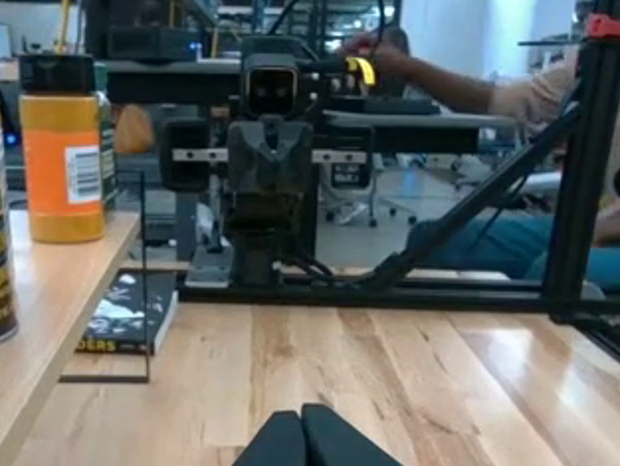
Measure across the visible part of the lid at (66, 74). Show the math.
Physical size ≈ 4.3 cm
Endpoints: (20, 74), (94, 74)
Size in the image = 94 - 20 = 74 px
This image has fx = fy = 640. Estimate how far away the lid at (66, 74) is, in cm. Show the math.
Depth = focal length × physical size / size in the image = 640 × 4.3 / 74 = 37.2 cm
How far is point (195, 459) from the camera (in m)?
0.439
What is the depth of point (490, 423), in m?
0.515
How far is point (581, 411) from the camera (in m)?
0.541
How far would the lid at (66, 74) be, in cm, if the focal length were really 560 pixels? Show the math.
Depth = focal length × physical size / size in the image = 560 × 4.3 / 74 = 32.5 cm
